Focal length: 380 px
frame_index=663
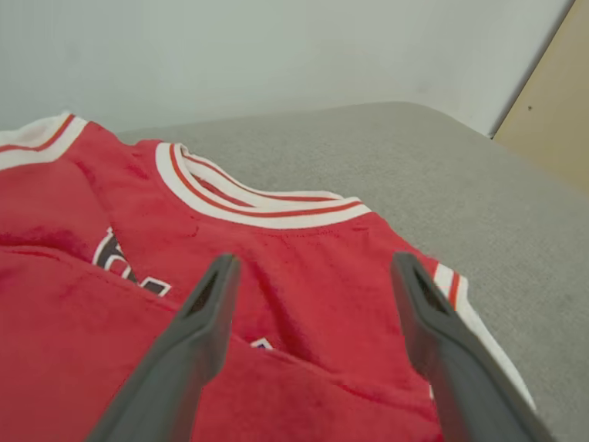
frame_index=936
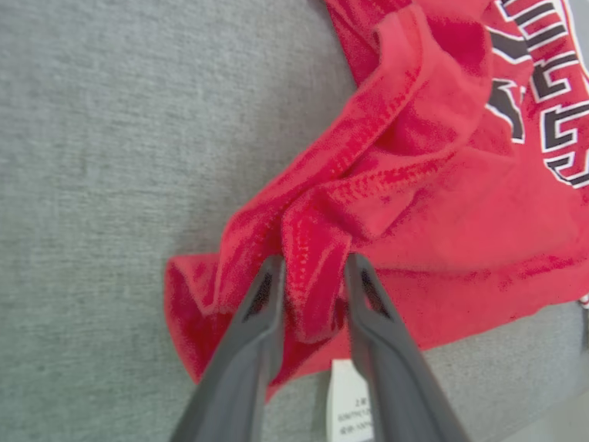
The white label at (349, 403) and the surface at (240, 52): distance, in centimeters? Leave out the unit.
12.8
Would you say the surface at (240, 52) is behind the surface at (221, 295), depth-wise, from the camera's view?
yep
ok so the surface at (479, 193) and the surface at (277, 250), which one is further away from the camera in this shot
surface at (479, 193)
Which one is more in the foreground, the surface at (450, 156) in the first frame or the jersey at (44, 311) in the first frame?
jersey at (44, 311) in the first frame
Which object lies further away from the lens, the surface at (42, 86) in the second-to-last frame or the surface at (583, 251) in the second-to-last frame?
surface at (42, 86) in the second-to-last frame
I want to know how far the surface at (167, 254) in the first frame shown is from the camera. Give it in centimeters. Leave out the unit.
18.3
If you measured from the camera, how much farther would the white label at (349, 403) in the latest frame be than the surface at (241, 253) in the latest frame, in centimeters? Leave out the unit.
3.5
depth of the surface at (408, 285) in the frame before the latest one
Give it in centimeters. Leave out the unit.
8.8
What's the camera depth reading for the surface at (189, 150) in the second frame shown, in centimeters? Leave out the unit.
11.2
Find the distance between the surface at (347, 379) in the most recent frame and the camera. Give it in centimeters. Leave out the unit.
13.6
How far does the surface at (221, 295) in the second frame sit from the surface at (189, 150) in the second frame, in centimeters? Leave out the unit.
4.3
